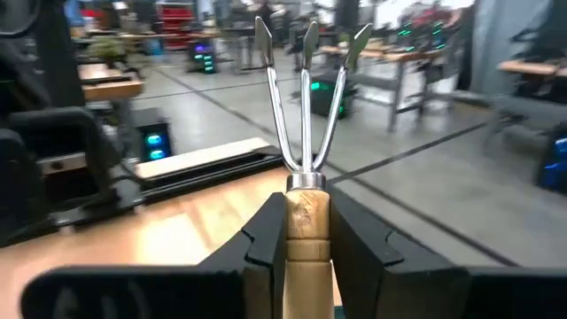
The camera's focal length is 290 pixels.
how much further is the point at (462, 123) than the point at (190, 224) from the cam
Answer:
310 centimeters.
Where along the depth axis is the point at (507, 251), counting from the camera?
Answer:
161 centimeters.
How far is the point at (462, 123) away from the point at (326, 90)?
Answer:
175 centimeters.
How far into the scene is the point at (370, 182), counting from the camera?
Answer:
229 centimeters.
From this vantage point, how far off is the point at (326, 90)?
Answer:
361 centimeters.
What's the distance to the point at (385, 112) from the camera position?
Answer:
397 centimeters.
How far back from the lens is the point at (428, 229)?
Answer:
180 centimeters.
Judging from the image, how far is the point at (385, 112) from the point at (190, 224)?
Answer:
392 centimeters.
